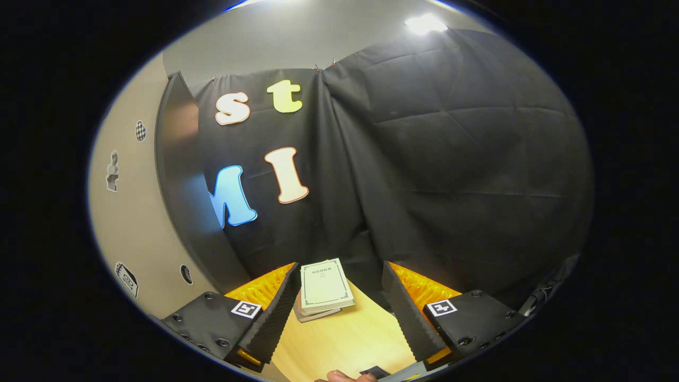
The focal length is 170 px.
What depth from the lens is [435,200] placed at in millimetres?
610

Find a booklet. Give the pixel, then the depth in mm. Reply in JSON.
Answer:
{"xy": [324, 285], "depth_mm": 529}

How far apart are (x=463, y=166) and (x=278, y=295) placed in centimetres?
66.5

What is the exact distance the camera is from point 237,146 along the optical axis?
0.686 m

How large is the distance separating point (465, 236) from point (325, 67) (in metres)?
1.477

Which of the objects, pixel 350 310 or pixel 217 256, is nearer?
pixel 217 256

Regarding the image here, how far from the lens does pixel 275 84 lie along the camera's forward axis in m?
0.776

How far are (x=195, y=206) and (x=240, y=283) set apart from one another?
0.333 meters

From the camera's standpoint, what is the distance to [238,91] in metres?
0.648

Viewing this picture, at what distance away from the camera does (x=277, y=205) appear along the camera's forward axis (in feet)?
2.701

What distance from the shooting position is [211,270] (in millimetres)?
286

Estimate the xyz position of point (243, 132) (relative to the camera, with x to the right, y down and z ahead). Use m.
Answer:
(-0.486, -0.358, 0.701)

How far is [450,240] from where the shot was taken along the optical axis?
585 millimetres

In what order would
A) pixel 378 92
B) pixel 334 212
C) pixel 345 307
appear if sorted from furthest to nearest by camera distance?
pixel 334 212 → pixel 378 92 → pixel 345 307

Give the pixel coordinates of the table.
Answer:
(345, 339)

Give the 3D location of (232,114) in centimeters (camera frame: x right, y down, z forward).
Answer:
(-55.6, -46.7, 64.8)

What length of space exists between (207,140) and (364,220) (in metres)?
0.963

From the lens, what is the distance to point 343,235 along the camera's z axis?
991 mm

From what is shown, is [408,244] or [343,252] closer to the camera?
[408,244]
